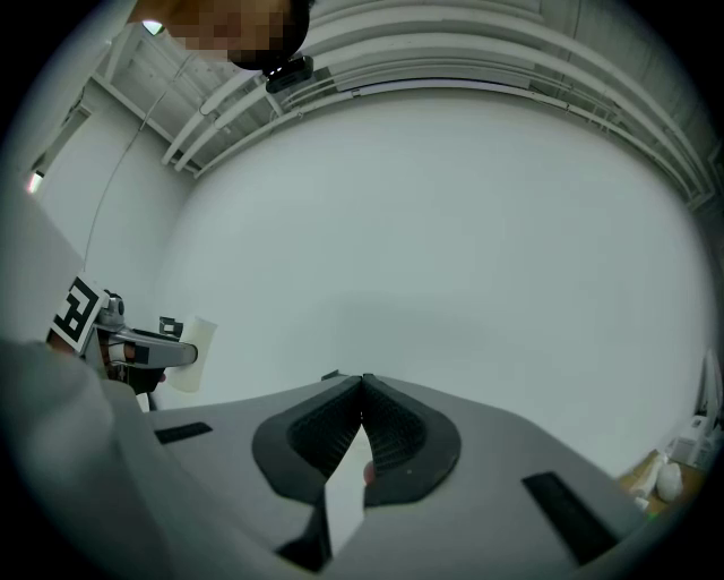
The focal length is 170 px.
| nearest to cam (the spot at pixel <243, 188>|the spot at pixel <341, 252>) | the spot at pixel <341, 252> |
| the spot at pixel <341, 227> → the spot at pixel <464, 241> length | 35 cm |
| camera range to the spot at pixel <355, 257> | 46 cm |
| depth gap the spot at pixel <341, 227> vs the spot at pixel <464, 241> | 12 cm |
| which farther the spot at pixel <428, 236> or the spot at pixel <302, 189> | the spot at pixel <302, 189> |
